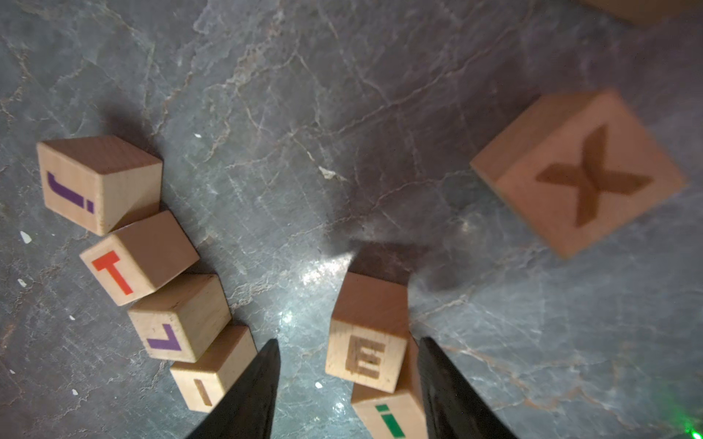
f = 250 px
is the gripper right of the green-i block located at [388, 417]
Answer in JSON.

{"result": false}

